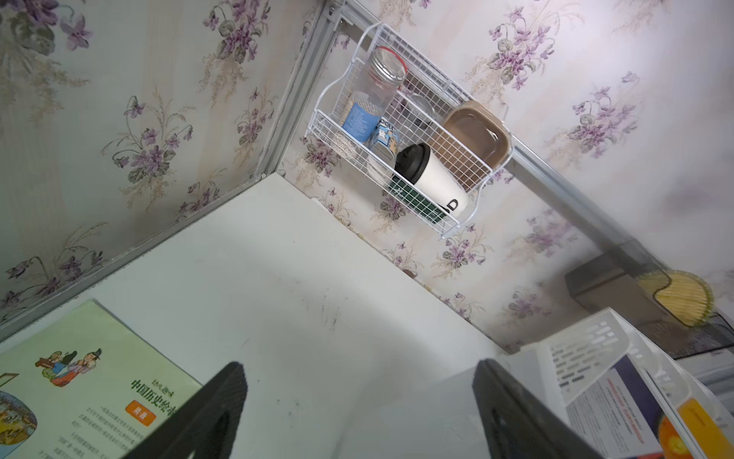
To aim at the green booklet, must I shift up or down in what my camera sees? down
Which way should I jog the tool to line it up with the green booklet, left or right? left
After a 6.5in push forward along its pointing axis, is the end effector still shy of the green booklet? no
